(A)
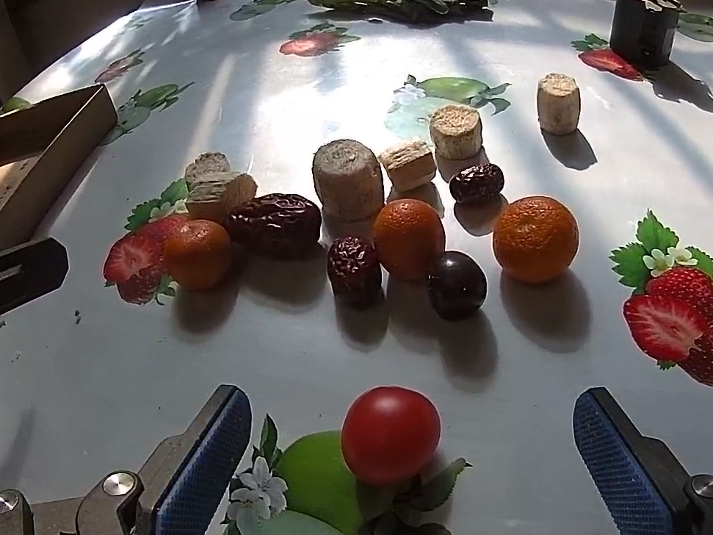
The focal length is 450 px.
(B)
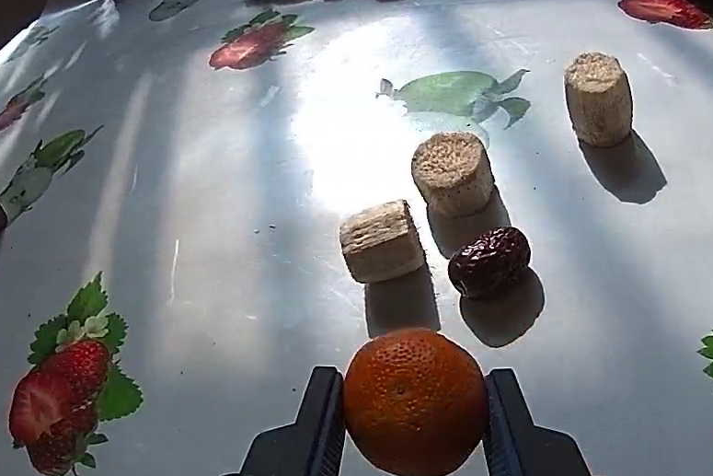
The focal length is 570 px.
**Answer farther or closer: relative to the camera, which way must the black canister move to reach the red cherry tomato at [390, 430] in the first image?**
Closer.

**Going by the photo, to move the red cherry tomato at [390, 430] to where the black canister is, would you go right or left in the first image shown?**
Right.

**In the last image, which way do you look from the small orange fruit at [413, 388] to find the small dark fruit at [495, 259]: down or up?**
Up.

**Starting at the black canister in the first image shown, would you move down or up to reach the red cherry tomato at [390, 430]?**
Down.

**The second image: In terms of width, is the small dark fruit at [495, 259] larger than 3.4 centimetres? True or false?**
False.

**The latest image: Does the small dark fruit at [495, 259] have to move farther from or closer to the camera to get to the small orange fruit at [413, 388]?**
Closer.

